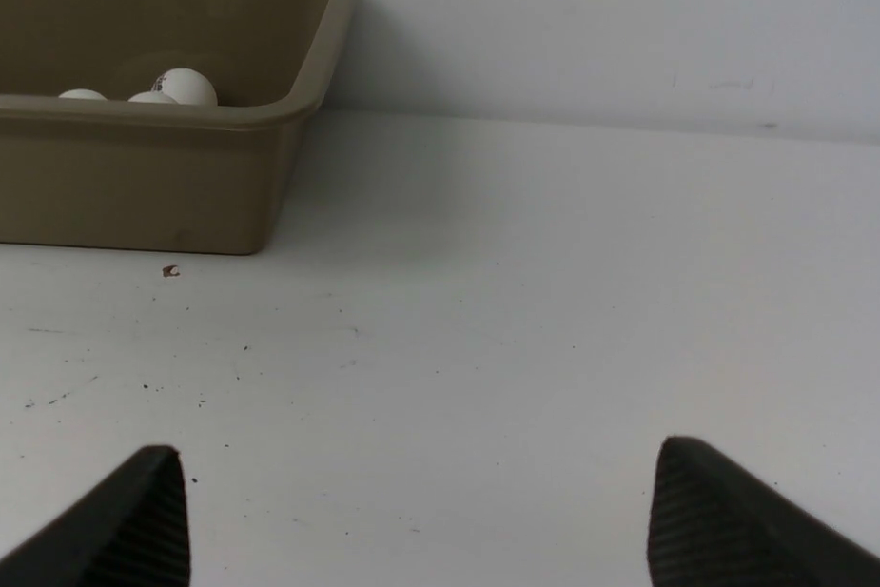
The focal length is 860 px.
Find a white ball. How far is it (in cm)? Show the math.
Pixel: (182, 83)
Edge pixels: (154, 84), (213, 88)
Apparent size = √((213 - 154)² + (88 - 84)²) = 59 px
Physical size ≈ 3.8 cm
Depth = focal length · physical size / apparent size = 860 · 3.8 / 59 = 55.4 cm
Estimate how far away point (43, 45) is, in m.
0.565
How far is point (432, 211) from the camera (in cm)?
48.5
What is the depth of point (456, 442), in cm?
34.0
